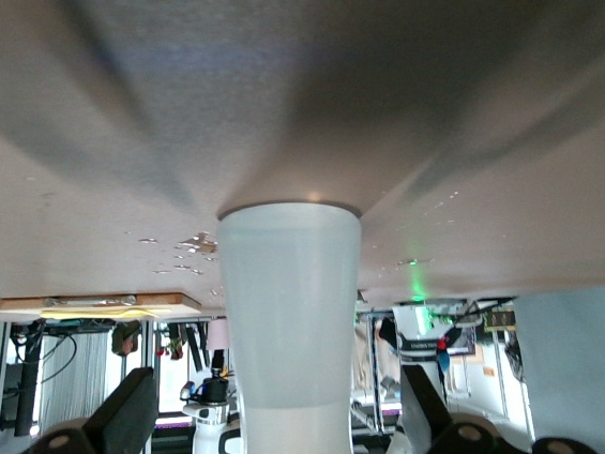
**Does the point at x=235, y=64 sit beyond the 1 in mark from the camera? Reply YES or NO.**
YES.

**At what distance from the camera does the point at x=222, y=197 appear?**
The camera is 16.8 cm from the point at x=222, y=197.

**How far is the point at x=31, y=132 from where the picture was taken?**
The depth is 10.6 cm.

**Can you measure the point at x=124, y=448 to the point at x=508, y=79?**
They're about 14.4 cm apart.

